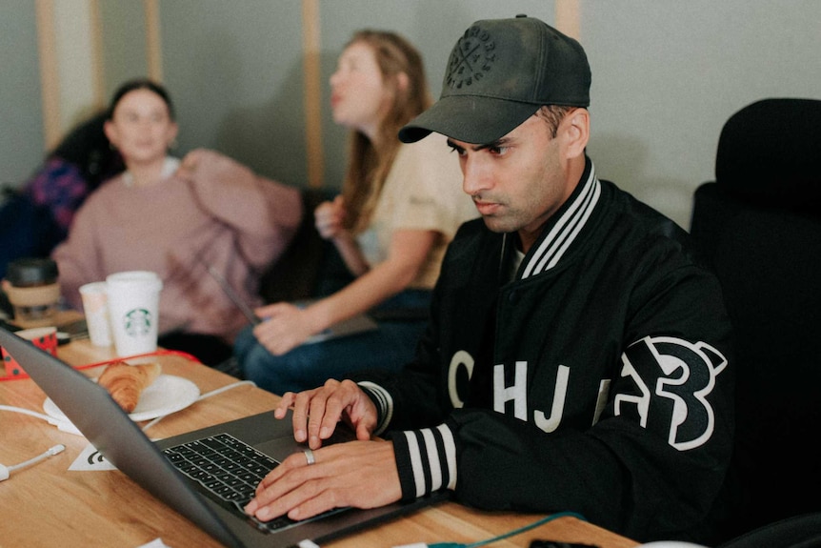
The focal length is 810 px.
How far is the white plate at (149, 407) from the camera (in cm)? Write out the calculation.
Edge pixels: (46, 414), (194, 384)
Actual span ≈ 21.5 cm
Span in the image = √((194 - 46)² + (414 - 384)²) = 151 px
Distance = focal length · actual span / span in the image = 810 · 21.5 / 151 = 115.3 cm
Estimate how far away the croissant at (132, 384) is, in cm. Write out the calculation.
Edge pixels: (156, 363), (123, 410)
Actual span ≈ 8.1 cm
Span in the image = √((156 - 123)² + (410 - 363)²) = 57 px
Distance = focal length · actual span / span in the image = 810 · 8.1 / 57 = 115.1 cm
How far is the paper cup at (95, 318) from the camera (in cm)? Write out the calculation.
Edge pixels: (92, 282), (100, 348)
Actual span ≈ 12.1 cm
Span in the image = √((100 - 92)² + (348 - 282)²) = 66 px
Distance = focal length · actual span / span in the image = 810 · 12.1 / 66 = 148.5 cm
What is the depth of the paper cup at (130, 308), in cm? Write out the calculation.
Edge pixels: (134, 271), (134, 356)
Actual span ≈ 15.0 cm
Span in the image = 356 - 271 = 85 px
Distance = focal length · actual span / span in the image = 810 · 15.0 / 85 = 142.9 cm
